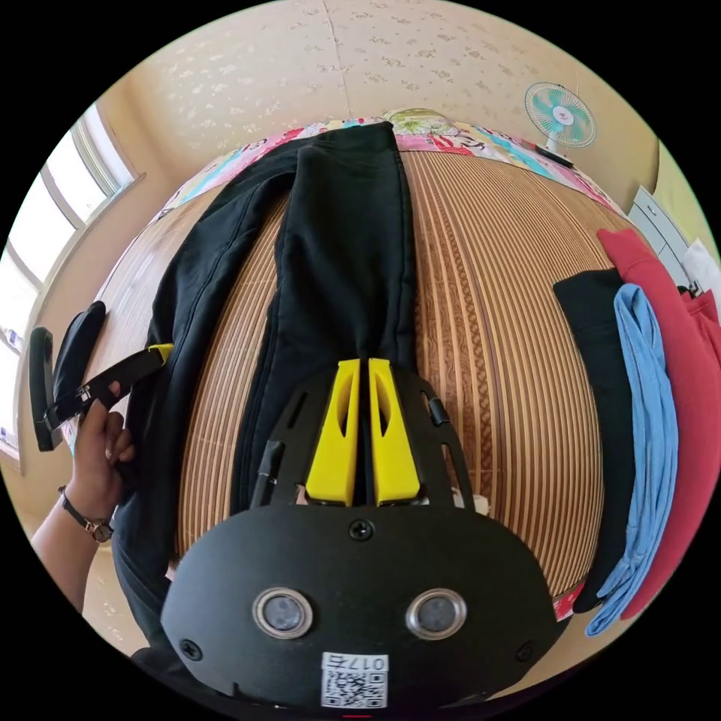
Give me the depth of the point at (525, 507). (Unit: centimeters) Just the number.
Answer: 10.8
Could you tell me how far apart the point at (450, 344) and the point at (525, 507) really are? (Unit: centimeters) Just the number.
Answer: 14.5
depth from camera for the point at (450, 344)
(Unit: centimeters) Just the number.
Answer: 16.2
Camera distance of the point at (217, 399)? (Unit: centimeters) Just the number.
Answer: 17.1
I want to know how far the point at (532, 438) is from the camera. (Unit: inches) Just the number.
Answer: 5.0
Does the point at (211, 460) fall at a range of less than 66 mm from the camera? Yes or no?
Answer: no
